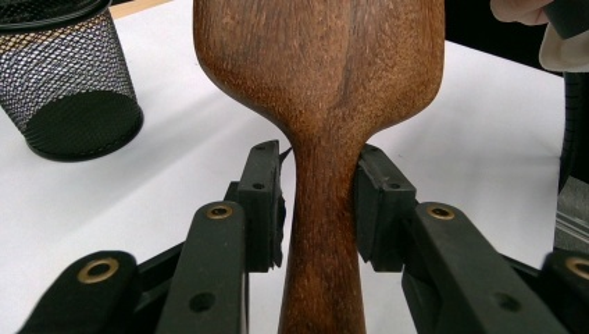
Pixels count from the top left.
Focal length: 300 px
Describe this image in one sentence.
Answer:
A robot gripper's black jaws are closed around the narrow part of a brown wooden utensil like a spatula, with a black mesh cup on the white surface to the left and part of a hand at the top right.
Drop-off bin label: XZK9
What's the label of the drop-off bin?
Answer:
The drop-off bin label is XZK9.
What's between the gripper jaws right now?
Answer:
a brown wooden spatula-like utensil
Check whether the handle at (322, 230) lies at a greater depth than the spot at pixel (49, 273). Return a boolean.
Answer:
False
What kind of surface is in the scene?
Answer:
It's a plain white surface, like a tabletop.
